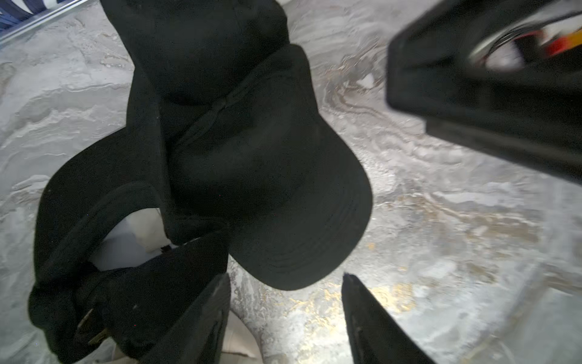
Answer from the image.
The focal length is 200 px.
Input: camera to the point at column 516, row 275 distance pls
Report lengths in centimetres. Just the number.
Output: 21.7
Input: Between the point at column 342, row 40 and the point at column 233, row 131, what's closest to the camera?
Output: point at column 233, row 131
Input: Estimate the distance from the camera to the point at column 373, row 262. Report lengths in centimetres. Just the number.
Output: 22.3
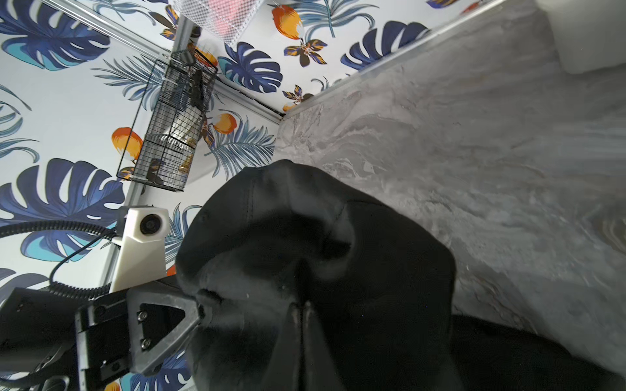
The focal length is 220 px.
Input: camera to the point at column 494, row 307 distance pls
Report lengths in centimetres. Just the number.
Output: 26.8
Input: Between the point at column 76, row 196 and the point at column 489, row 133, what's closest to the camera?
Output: point at column 489, row 133
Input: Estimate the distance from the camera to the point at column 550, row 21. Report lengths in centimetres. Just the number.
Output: 29.7
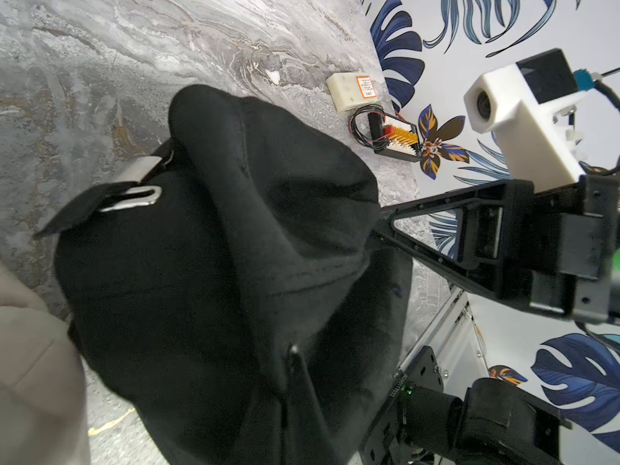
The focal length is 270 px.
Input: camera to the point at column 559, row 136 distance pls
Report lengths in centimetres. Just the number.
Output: 19.9
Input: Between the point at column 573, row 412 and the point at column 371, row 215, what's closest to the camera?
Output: point at column 371, row 215
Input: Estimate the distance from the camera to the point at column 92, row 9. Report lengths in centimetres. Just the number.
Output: 19.1
